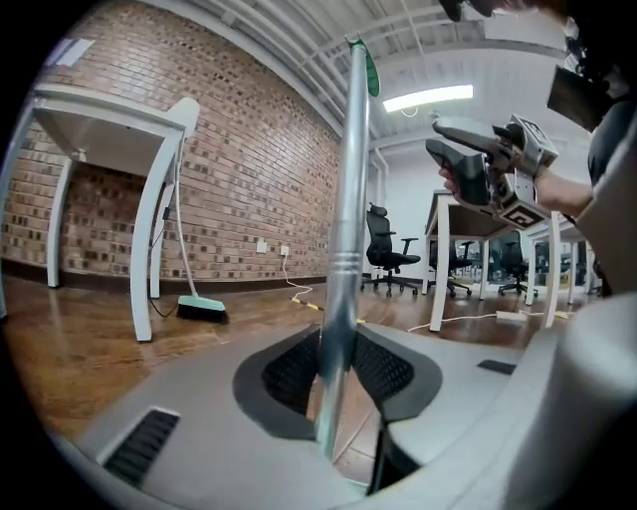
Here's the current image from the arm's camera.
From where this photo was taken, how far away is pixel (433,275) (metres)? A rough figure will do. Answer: 1.95 m, roughly.
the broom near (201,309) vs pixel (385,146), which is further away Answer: Pixel (385,146) sits farther back.
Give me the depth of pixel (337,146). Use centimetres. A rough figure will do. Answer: Its depth is about 207 cm.
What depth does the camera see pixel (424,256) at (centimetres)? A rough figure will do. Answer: It's about 233 cm away.
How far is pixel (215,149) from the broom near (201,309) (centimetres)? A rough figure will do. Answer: approx 108 cm
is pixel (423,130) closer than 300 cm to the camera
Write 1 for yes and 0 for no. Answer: 1
